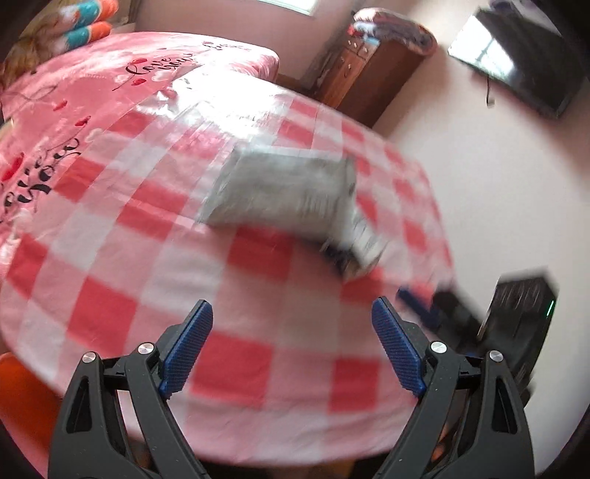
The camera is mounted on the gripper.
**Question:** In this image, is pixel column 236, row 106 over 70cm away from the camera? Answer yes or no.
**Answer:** No.

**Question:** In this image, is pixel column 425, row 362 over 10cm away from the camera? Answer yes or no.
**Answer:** No.

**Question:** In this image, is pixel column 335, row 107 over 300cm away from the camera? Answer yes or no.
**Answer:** No.

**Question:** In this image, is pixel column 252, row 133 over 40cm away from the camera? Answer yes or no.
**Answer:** No.

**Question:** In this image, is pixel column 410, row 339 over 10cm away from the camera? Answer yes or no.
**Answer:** No.

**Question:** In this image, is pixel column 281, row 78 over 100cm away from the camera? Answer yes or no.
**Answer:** Yes.

